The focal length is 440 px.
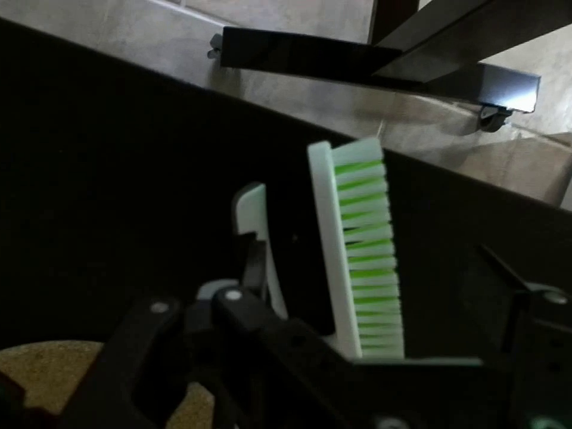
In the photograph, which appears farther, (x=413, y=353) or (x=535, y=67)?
(x=535, y=67)

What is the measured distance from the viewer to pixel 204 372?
0.118m

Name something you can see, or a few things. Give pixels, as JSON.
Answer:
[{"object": "white brush", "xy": [333, 256]}]

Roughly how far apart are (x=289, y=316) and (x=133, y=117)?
0.117 meters

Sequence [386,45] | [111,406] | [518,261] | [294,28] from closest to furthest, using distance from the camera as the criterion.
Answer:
[111,406]
[518,261]
[386,45]
[294,28]

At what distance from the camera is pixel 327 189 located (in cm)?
16.7

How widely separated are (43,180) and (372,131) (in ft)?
2.724

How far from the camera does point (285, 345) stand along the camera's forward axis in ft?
0.299

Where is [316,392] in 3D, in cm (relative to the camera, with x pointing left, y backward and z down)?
(-0.5, -7.7, 3.1)

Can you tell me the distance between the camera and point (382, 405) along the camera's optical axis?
0.073 metres

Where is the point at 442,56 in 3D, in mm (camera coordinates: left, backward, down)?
(-208, -586, -211)

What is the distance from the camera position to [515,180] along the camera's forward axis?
1.001m

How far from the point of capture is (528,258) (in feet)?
0.731

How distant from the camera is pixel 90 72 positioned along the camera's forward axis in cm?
18.7

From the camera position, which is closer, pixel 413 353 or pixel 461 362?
pixel 461 362

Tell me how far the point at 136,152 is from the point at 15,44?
2.56 inches

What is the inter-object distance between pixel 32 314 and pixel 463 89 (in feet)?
2.626

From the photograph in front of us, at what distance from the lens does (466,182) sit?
0.702 feet
